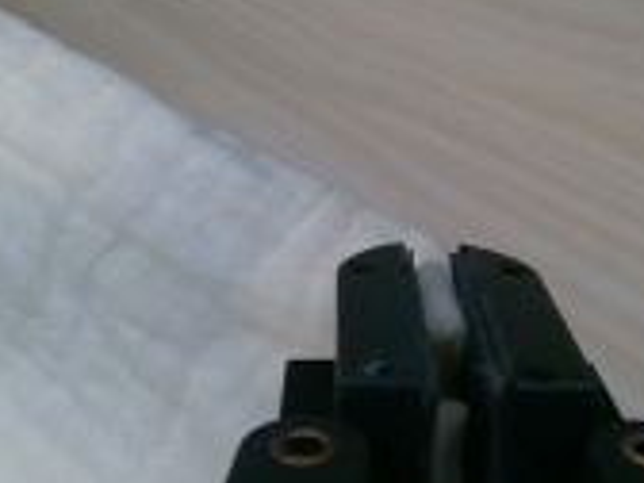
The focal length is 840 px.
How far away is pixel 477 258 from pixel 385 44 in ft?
0.467

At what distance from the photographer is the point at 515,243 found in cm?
18.8

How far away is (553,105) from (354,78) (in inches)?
2.06

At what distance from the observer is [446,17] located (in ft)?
0.769

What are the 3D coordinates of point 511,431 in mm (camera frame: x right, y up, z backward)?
(17, -17, -73)

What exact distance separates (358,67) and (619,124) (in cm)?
6.9

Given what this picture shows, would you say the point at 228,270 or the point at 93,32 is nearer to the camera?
the point at 228,270

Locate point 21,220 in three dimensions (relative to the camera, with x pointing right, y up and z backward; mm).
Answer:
(-41, 3, -115)

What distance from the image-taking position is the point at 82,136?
112 millimetres

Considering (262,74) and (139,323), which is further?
(262,74)

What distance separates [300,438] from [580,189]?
0.468 ft

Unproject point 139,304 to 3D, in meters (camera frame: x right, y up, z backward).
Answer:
(-0.023, -0.008, -0.108)

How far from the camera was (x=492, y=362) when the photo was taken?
7.8 cm

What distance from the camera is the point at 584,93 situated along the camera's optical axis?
21.3 cm

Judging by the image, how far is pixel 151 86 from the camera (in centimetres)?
22.7

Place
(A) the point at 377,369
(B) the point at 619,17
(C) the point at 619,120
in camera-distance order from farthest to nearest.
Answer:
(B) the point at 619,17 → (C) the point at 619,120 → (A) the point at 377,369

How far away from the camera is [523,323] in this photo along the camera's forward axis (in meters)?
0.083

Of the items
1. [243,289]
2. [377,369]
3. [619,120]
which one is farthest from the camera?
[619,120]

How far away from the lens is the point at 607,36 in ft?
0.739

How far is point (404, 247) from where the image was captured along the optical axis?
0.347 ft

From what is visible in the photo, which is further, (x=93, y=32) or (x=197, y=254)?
(x=93, y=32)

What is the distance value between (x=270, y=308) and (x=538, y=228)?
10.4 centimetres
